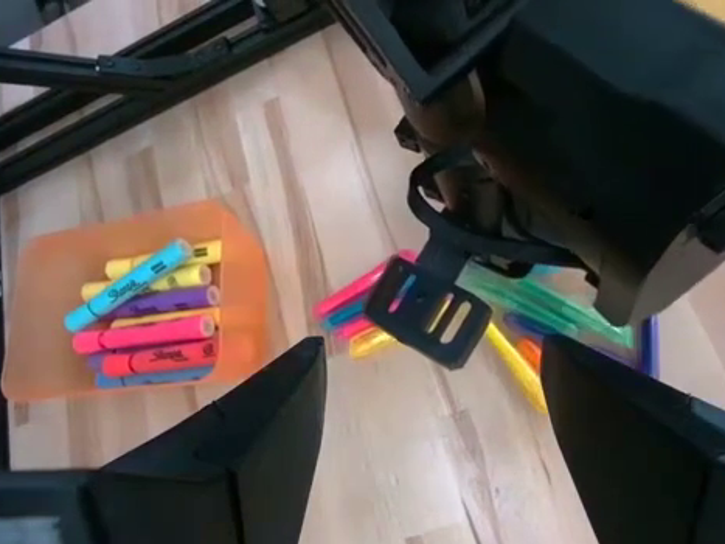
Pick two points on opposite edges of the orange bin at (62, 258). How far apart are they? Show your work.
Real size ≈ 19.7 cm
Edge pixels: (11, 310), (266, 288)
Apparent size = √((266 − 11)² + (310 − 288)²) = 256 px
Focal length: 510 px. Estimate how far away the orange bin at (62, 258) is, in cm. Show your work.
Distance = focal length × real size ÷ apparent size = 510 × 19.7 ÷ 256 = 39.2 cm
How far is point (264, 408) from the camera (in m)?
0.07
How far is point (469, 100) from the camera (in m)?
0.13
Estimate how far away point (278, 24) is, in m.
0.44
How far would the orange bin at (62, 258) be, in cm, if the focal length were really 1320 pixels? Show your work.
Distance = focal length × real size ÷ apparent size = 1320 × 19.7 ÷ 256 = 101.6 cm
